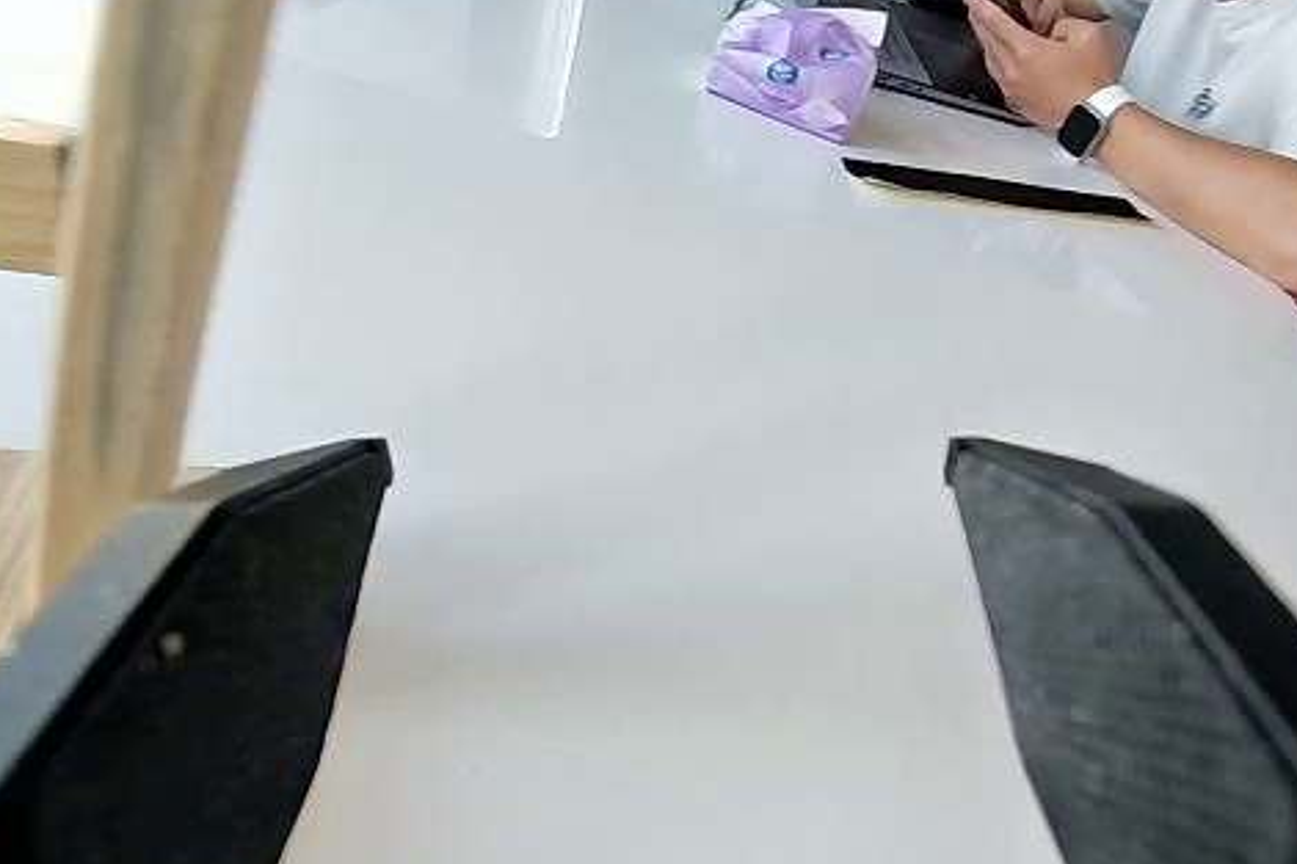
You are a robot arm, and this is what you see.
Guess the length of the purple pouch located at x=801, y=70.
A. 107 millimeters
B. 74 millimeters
A.

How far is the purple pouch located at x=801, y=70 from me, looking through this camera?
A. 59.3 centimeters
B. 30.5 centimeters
A.

